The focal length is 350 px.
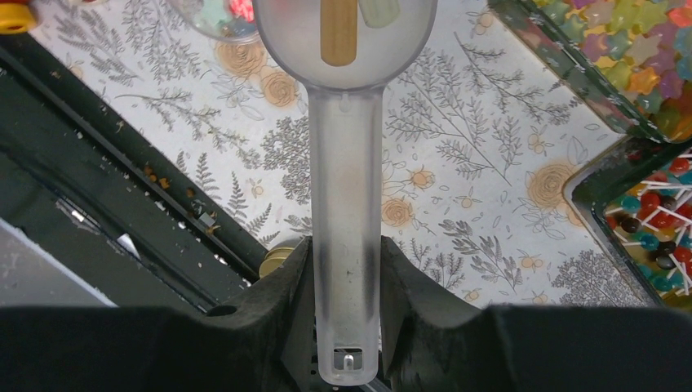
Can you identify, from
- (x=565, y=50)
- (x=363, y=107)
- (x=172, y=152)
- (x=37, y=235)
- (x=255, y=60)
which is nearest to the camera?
(x=363, y=107)

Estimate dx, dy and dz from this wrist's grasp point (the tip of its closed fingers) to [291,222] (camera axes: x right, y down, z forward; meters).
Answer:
(-0.053, 0.002, 0.180)

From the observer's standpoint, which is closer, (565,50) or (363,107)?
(363,107)

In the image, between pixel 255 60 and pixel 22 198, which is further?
pixel 22 198

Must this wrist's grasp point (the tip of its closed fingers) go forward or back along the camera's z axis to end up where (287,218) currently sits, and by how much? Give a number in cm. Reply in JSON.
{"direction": "forward", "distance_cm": 17.9}

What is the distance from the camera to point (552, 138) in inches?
11.84

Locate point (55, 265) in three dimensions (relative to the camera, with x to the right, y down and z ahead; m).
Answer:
(-0.290, 0.065, 0.343)

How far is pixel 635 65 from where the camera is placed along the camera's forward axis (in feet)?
0.887

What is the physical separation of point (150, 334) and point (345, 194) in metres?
0.087

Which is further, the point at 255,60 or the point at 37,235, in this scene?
the point at 37,235

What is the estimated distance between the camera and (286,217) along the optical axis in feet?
1.075

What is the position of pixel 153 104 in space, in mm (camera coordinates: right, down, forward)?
(-165, -80, 295)

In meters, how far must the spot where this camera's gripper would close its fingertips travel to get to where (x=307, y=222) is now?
0.184

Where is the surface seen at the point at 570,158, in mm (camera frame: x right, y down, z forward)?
(194, -36, 306)

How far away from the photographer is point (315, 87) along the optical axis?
106 mm

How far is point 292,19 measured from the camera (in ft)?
0.323

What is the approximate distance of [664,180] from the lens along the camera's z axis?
0.296m

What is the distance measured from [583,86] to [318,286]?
0.260 metres

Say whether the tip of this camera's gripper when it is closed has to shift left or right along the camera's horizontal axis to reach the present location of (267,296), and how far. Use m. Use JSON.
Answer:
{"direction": "left", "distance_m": 0.019}

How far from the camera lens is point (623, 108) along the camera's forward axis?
24.9cm

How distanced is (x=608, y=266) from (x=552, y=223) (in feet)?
0.257

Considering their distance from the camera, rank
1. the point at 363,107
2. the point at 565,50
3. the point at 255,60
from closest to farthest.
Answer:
the point at 363,107
the point at 565,50
the point at 255,60

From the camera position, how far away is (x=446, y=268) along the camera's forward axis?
344 millimetres

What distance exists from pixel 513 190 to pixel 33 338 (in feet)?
1.101

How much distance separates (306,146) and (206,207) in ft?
0.390

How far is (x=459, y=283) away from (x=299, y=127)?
0.215 meters

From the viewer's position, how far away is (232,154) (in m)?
0.309
